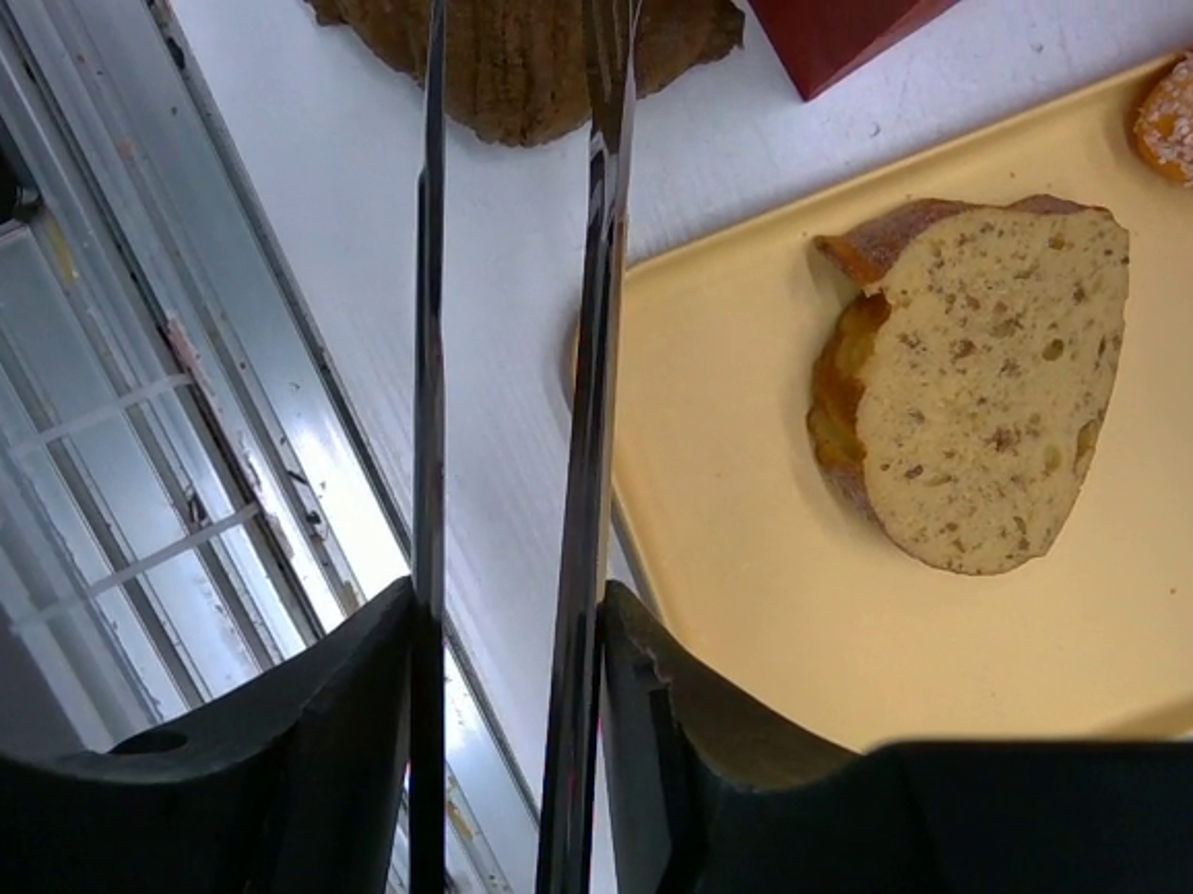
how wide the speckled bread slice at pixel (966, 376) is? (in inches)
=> 3.5
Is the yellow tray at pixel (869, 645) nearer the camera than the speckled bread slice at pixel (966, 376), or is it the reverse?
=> speckled bread slice
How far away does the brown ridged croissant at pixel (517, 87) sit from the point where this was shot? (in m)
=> 0.234
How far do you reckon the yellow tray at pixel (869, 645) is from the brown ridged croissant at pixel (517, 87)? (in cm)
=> 21.7
